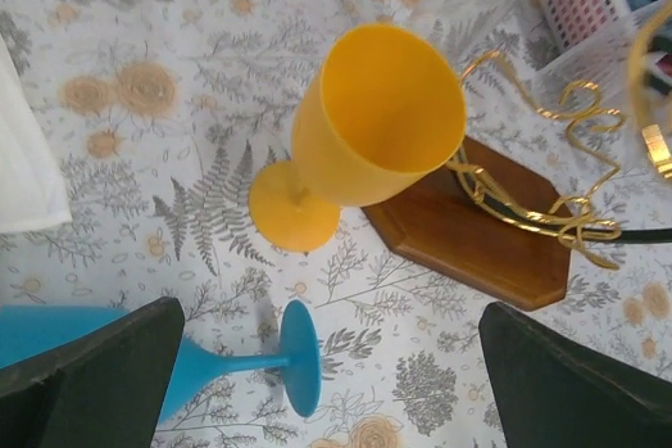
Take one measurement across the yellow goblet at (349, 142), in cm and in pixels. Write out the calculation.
Actual span ≈ 6.9 cm
Edge pixels: (298, 112), (414, 180)
Span in the image = sqrt((414 - 298)^2 + (180 - 112)^2) = 134 px
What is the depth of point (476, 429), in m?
0.403
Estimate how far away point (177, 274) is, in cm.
34.5
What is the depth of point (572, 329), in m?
0.470
